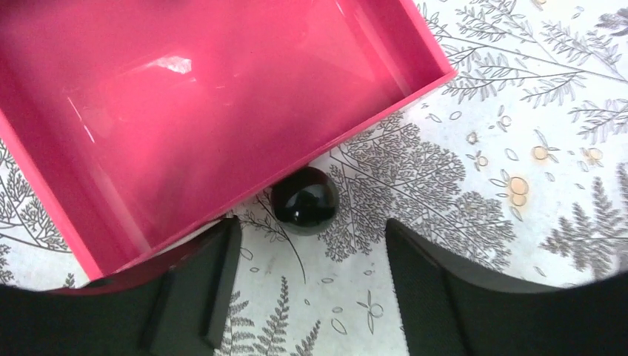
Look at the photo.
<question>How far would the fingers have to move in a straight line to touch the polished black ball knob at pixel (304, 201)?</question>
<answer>2.1 centimetres.</answer>
